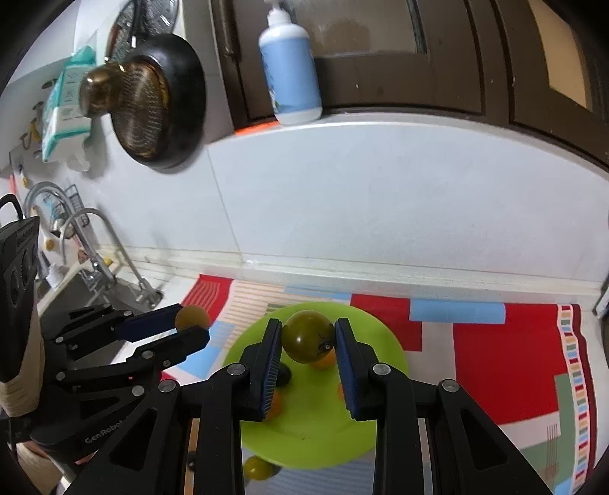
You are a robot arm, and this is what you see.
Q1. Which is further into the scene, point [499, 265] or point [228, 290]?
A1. Point [228, 290]

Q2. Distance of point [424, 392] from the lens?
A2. Around 6.6 cm

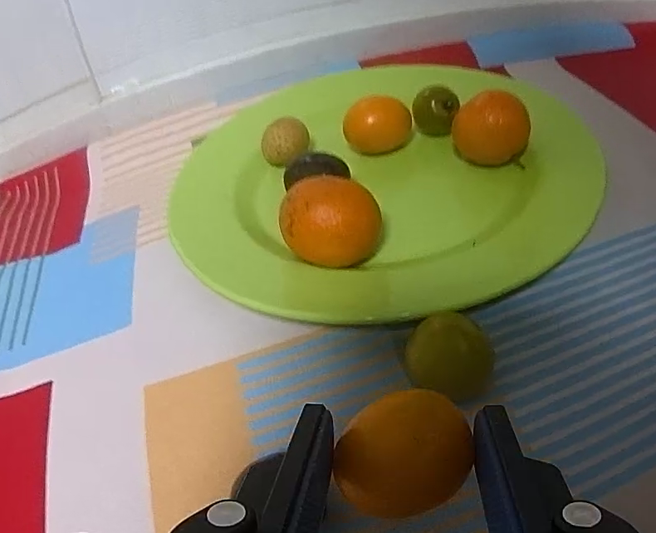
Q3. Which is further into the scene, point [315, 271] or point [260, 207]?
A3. Point [260, 207]

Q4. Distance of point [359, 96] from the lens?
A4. Around 30.9 cm

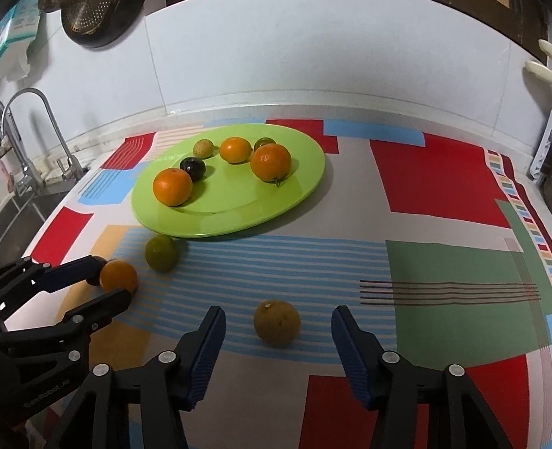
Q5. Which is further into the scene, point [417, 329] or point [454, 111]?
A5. Point [454, 111]

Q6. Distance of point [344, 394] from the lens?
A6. Around 10.5 cm

